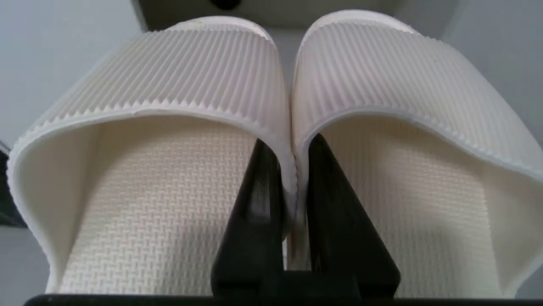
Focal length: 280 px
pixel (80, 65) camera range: 264 millimetres
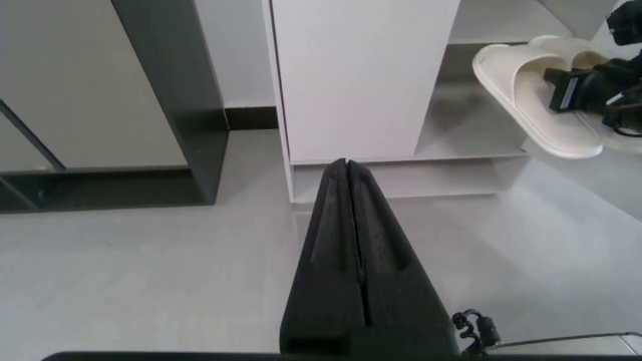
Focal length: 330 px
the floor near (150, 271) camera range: 705 millimetres
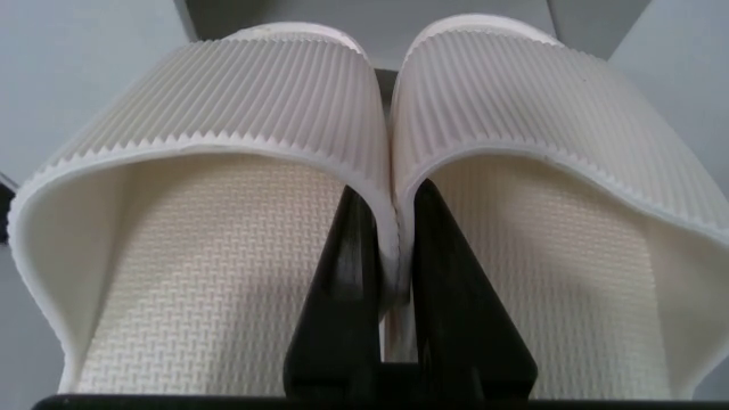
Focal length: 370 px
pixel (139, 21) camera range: 224 millimetres
